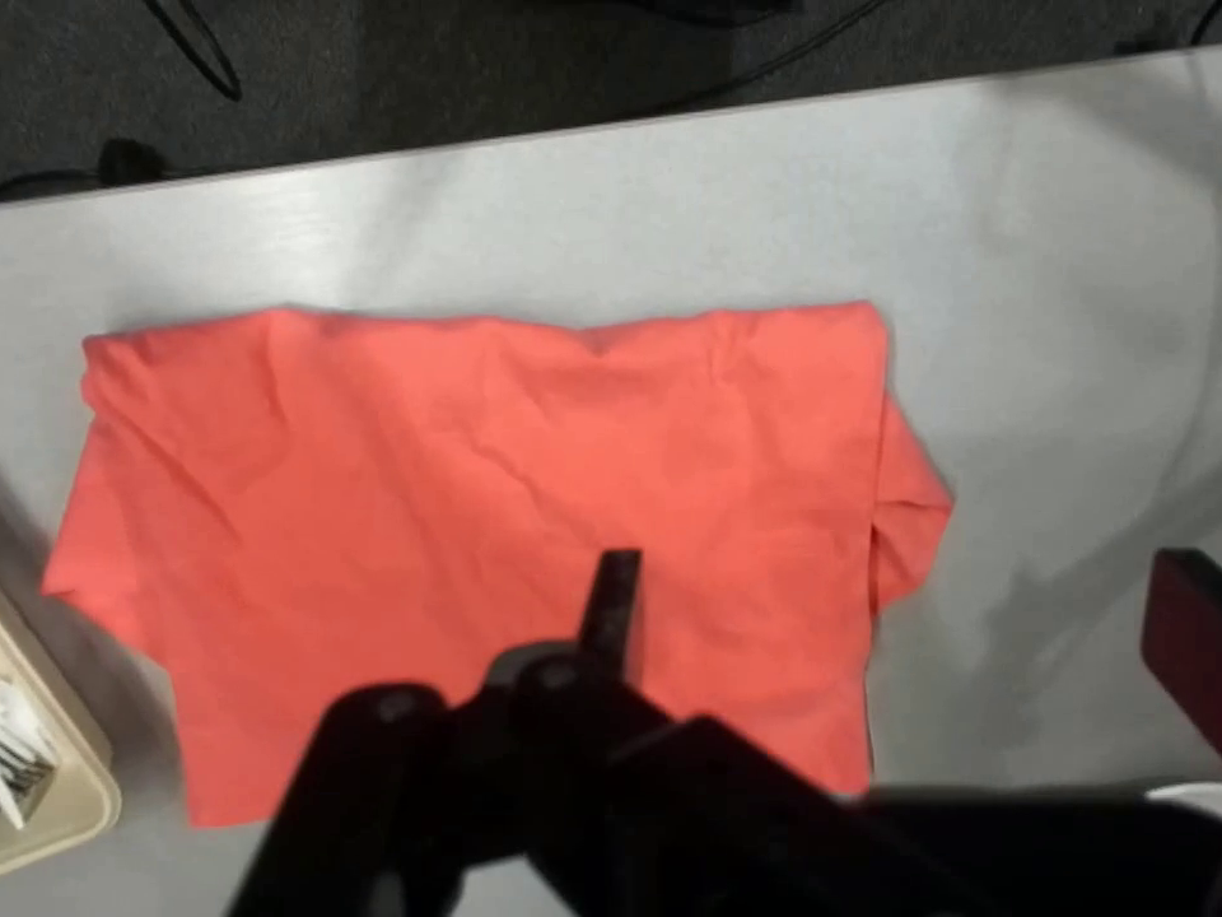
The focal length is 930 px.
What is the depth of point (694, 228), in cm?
46.0
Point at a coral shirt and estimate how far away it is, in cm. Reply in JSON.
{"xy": [490, 497], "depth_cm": 49.3}
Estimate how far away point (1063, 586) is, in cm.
54.2
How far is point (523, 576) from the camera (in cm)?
51.1
